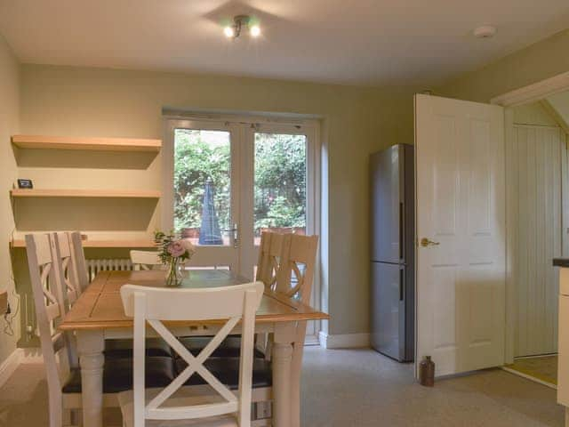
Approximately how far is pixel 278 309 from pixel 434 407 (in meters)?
1.64

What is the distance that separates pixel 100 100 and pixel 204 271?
72.7 inches

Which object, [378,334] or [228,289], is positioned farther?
[378,334]

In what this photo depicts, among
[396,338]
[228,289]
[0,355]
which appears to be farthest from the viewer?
[396,338]

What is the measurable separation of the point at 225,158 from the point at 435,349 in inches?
95.1

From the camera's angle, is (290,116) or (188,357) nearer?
(188,357)

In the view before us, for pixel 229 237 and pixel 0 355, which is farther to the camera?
pixel 229 237

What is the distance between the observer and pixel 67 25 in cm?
326

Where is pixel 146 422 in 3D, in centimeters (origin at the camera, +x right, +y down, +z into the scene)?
(-43, 65, 152)

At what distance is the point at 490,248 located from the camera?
3770 millimetres

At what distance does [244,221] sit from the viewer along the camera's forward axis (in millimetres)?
4559

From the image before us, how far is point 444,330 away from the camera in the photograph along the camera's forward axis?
3.58 metres

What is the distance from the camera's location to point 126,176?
4.19 metres

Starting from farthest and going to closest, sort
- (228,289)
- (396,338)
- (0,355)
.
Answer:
(396,338) > (0,355) > (228,289)

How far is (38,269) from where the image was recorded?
1.96 m

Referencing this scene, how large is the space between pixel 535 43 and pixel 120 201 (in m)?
3.43

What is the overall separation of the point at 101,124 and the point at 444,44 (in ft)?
9.13

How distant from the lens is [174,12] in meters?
3.07

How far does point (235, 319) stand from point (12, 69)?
330 cm

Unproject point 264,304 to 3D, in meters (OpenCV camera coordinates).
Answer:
(-0.08, 0.37, 2.03)

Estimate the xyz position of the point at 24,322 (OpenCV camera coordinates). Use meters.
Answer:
(-2.10, 0.88, 3.98)

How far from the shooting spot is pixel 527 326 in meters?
4.19

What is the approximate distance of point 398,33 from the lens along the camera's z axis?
3379mm
